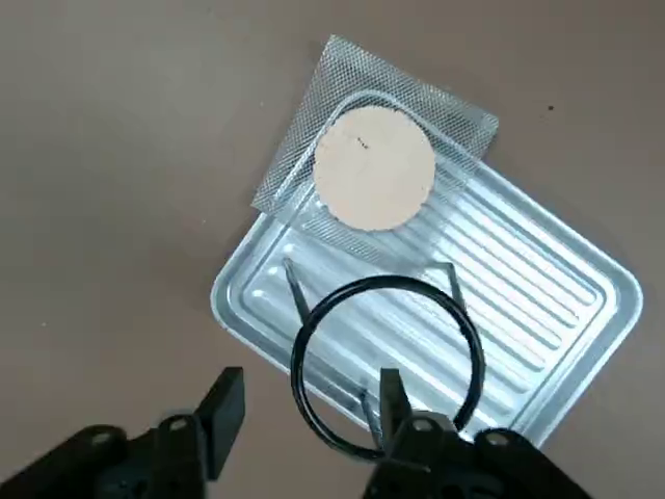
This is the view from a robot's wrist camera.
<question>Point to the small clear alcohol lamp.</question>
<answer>no small clear alcohol lamp in view</answer>
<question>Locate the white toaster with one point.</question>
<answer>not visible</answer>
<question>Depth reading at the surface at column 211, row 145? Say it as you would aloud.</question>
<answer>two hundred eighty-nine millimetres</answer>
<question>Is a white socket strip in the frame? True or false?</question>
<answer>false</answer>
